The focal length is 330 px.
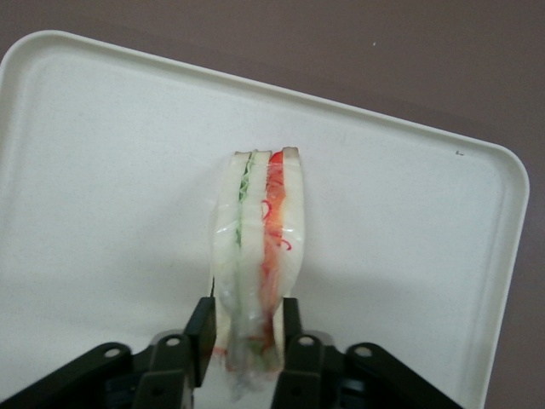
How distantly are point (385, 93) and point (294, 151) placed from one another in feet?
0.28

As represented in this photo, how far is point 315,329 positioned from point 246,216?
0.386 ft

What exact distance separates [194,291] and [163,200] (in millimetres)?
68

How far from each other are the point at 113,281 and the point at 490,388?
294mm

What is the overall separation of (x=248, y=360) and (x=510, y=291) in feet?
0.73

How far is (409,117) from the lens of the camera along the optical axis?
248 mm

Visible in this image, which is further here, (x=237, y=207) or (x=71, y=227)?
(x=71, y=227)

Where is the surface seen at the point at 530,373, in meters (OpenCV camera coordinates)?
(0.201, 0.129, 0.259)

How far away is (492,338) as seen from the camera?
24.7cm

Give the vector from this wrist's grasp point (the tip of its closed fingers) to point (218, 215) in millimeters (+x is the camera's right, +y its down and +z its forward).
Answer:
(-18, -49, 14)

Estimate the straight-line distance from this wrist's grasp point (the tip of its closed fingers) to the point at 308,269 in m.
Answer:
0.09

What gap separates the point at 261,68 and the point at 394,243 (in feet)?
0.53

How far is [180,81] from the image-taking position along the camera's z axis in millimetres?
231

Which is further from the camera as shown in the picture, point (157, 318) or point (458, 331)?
point (458, 331)

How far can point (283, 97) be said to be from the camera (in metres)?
0.24

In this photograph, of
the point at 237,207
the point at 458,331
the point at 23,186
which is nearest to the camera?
the point at 237,207

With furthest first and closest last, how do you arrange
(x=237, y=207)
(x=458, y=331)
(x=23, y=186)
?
(x=458, y=331), (x=23, y=186), (x=237, y=207)

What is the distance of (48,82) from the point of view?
8.74 inches

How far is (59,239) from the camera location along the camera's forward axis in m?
0.22

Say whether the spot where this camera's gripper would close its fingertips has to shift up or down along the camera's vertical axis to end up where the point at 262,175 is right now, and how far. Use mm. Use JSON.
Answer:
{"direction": "up", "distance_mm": 72}

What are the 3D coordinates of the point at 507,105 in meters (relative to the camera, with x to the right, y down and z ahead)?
(0.182, -0.081, 0.256)

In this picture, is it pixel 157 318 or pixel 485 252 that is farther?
pixel 485 252

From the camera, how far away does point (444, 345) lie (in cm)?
25.0

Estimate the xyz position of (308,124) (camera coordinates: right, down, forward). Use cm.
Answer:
(2.5, -6.1, 23.9)

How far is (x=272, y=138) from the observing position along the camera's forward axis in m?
0.24

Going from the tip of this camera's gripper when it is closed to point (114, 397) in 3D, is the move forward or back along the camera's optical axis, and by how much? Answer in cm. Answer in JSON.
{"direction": "back", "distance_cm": 6.1}

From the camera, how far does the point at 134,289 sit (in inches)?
8.98
